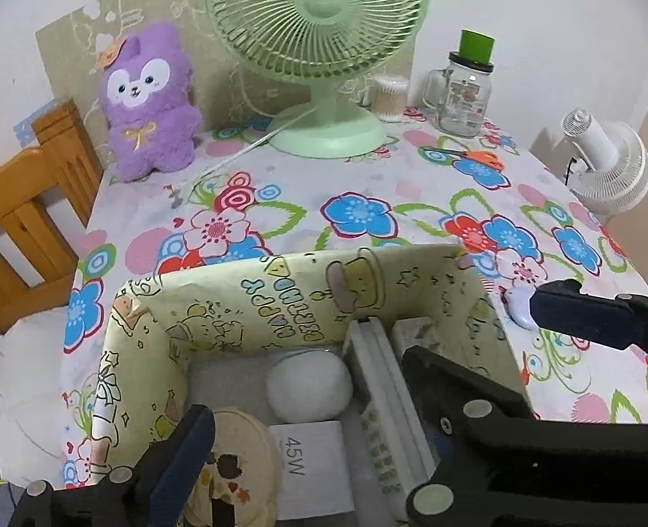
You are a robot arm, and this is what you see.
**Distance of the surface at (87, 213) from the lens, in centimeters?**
It's about 44.1 cm away.

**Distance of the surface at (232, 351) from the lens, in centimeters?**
It's about 20.4 cm away.

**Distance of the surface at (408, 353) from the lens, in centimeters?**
It's about 10.5 cm away.

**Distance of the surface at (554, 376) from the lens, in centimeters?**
It's about 21.7 cm away.

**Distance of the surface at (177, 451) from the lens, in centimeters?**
It's about 7.5 cm away.

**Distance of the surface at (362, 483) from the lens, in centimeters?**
It's about 16.4 cm away.

